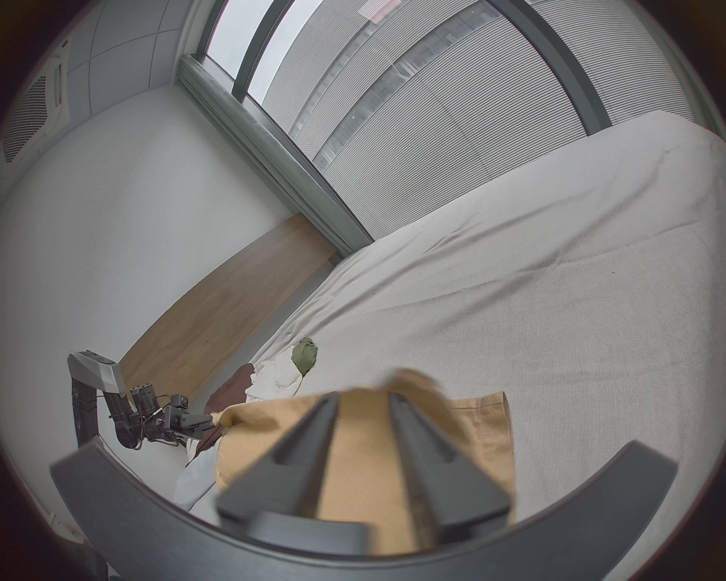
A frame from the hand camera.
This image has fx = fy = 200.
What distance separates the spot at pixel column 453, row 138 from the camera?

Around 0.697 metres.

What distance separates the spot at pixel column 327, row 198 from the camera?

Around 1.133 metres.

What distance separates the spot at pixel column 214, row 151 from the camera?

Around 1.014 metres.

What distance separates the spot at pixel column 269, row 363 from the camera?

Around 0.511 metres.

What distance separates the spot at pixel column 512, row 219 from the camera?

Around 0.314 metres.

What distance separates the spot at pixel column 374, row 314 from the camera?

Around 0.416 metres.

